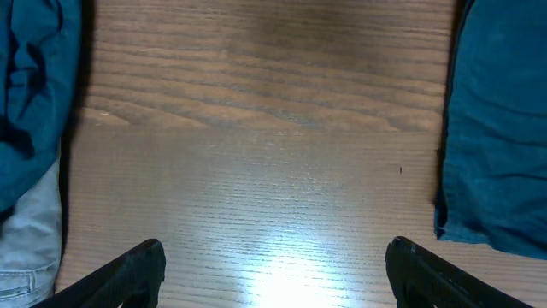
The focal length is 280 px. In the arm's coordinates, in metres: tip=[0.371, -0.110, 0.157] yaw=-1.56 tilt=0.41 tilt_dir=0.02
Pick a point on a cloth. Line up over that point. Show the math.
Cloth: at (29, 225)
Going straight down, the gripper lands at: (275, 182)
Error right in the image ≈ -0.215 m
Error up in the image ≈ -0.037 m
Image right, in the arm's axes = (cos(yaw), sin(yaw)) = (cos(-1.56), sin(-1.56)) = (0.011, -1.000)
Image up, in the arm's axes = (-sin(yaw), cos(yaw)) = (1.000, 0.011)
Move = error right × image right + error up × image up = -0.215 × (0.011, -1.000) + (-0.037) × (1.000, 0.011) = (-0.039, 0.215) m
Goal = tip + move = (0.371, -0.110) + (-0.039, 0.215) = (0.332, 0.105) m
Length of the move = √((-0.039)² + 0.215²) = 0.219 m
Already lined up (within 0.02 m)? 0.219 ≥ 0.02, so no
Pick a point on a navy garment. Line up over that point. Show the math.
Navy garment: at (40, 22)
Going straight down, the gripper lands at: (275, 182)
Error right in the image ≈ -0.194 m
Error up in the image ≈ 0.134 m
Image right, in the arm's axes = (cos(yaw), sin(yaw)) = (cos(-1.56), sin(-1.56)) = (0.011, -1.000)
Image up, in the arm's axes = (-sin(yaw), cos(yaw)) = (1.000, 0.011)
Move = error right × image right + error up × image up = -0.194 × (0.011, -1.000) + 0.134 × (1.000, 0.011) = (0.132, 0.195) m
Goal = tip + move = (0.371, -0.110) + (0.132, 0.195) = (0.503, 0.085) m
Length of the move = √(0.132² + 0.195²) = 0.235 m
Already lined up (within 0.02 m)? 0.235 ≥ 0.02, so no
